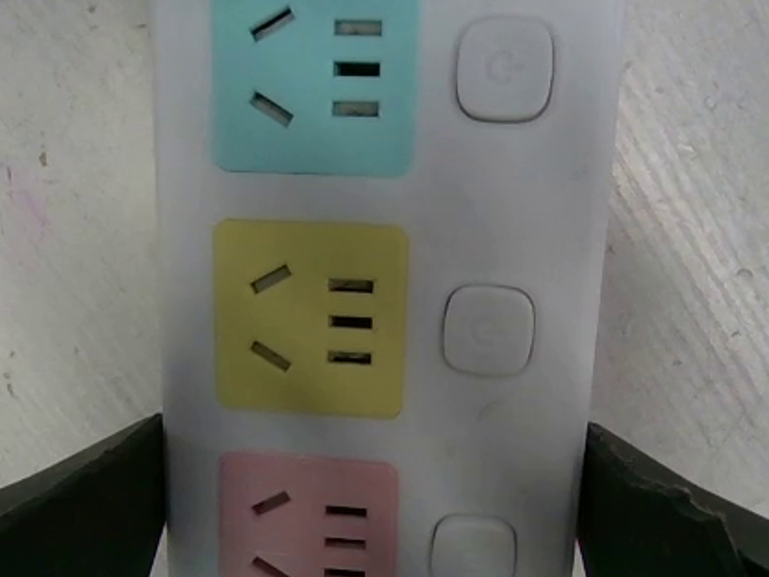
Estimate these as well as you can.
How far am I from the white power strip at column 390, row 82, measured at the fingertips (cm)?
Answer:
6.9 cm.
